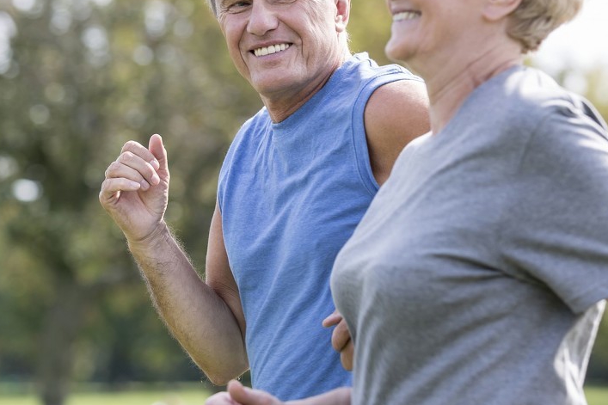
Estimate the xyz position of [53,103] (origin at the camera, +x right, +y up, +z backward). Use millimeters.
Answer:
(-5737, 2265, -29128)

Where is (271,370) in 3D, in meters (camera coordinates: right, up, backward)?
(-0.07, -0.37, -2.89)

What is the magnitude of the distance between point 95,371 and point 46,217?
162ft

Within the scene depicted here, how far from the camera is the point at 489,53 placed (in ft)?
7.05

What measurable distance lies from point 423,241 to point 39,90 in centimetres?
2780

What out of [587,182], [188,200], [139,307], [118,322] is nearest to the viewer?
[587,182]

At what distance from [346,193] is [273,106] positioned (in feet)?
1.25

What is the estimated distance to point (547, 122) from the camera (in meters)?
1.98

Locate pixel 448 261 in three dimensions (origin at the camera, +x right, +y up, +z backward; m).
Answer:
(0.22, -0.09, -2.03)

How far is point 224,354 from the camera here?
3262 mm

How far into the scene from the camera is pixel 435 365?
2.07 metres

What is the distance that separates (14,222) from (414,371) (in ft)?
93.6

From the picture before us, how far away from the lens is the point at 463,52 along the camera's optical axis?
7.06ft

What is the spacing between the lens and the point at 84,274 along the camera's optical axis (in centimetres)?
2943

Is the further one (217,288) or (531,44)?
(217,288)

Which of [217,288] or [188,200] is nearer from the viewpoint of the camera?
[217,288]

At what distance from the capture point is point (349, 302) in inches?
87.9

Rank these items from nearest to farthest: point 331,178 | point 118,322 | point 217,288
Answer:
point 331,178, point 217,288, point 118,322

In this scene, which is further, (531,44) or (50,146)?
(50,146)

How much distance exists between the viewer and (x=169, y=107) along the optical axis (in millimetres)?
28865

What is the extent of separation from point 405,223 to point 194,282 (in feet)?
3.93

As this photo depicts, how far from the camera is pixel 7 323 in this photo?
196ft

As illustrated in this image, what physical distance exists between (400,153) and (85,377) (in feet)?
248
